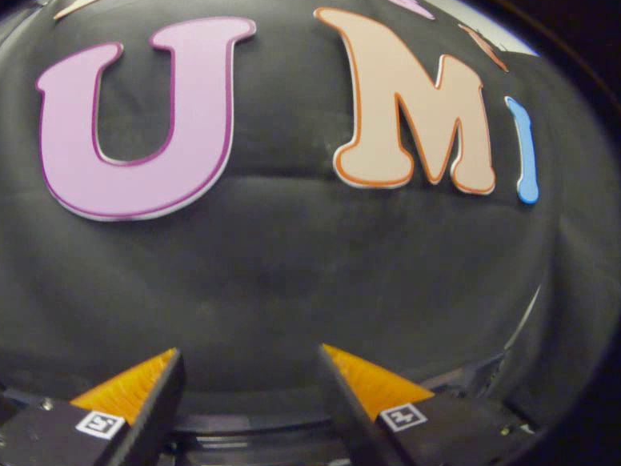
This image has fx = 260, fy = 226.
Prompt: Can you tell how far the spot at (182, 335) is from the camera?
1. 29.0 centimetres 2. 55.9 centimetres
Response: 1.

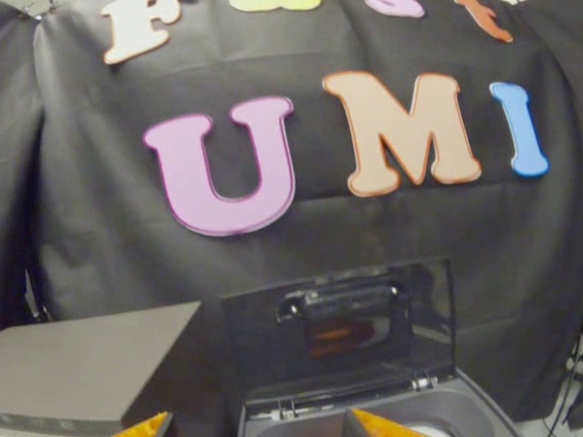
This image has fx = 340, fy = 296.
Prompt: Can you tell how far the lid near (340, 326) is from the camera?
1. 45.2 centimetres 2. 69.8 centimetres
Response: 1.

